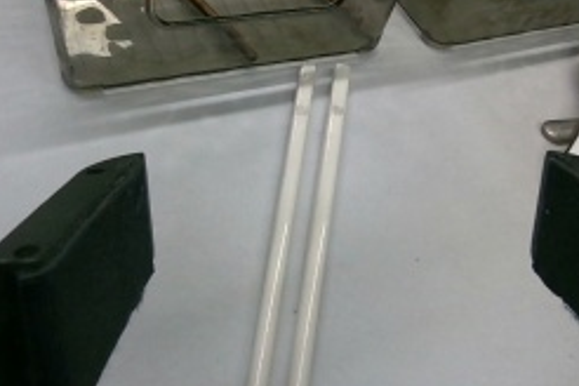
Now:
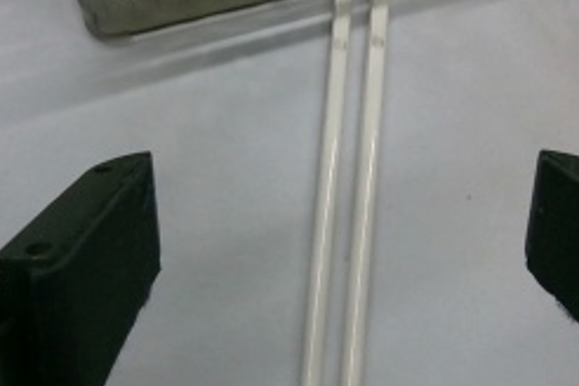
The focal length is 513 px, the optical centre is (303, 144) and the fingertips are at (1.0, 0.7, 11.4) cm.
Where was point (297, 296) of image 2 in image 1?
[243, 347]
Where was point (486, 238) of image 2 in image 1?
[433, 300]
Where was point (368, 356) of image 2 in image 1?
out of view
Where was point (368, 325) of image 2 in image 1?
[312, 379]
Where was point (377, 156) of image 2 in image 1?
[331, 215]
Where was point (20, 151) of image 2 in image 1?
out of view
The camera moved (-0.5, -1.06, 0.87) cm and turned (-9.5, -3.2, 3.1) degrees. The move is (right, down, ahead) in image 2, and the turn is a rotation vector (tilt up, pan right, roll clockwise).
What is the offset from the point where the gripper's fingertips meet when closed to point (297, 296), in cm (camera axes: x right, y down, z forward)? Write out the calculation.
In image 1: (243, 347)
Lens distortion: small
With the camera's turn undone = (243, 347) rotated by (9.5, 3.2, -3.1) degrees = (282, 255)
Shift in y = 255 − 296 = -41 px
Pixels from centre = 255 − 144 = 111 px
Depth = (focal length × move down − pixels from centre × move ahead) ÷ shift = (513 × (-1.06) − 111 × 0.87) ÷ (-41) = (-543.78 − 96.57) ÷ (-41) = -640.35 ÷ (-41) = 15.6 cm
Right of the camera = (x − centre x) × depth ÷ focal length = (297 − 303) × 15.6 ÷ 513 = -0.2 cm
Down from the camera = (y − centre y) × depth ÷ focal length = (296 − 144) × 15.6 ÷ 513 = 4.6 cm
From the fingertips = (right, down, depth) − fingertips = (-0.2, 4.6, 15.6) − (1.0, 0.7, 11.4) = (-1.2, 3.9, 4.2) cm
Between the fingers? no
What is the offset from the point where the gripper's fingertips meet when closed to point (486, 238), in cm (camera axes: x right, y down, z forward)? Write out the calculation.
In image 1: (433, 300)
Lens distortion: small
With the camera's turn undone = (433, 300) rotated by (9.5, 3.2, -3.1) degrees = (465, 205)
Shift in y = 205 − 238 = -33 px
Pixels from centre = 205 − 144 = 61 px
Depth = (focal length × move down − pixels from centre × move ahead) ÷ shift = (513 × (-1.06) − 61 × 0.87) ÷ (-33) = (-543.78 − 53.07) ÷ (-33) = -596.85 ÷ (-33) = 18.1 cm
Right of the camera = (x − centre x) × depth ÷ focal length = (486 − 303) × 18.1 ÷ 513 = 6.5 cm
Down from the camera = (y − centre y) × depth ÷ focal length = (238 − 144) × 18.1 ÷ 513 = 3.3 cm
From the fingertips = (right, down, depth) − fingertips = (6.5, 3.3, 18.1) − (1.0, 0.7, 11.4) = (5.5, 2.6, 6.7) cm
Between the fingers? no
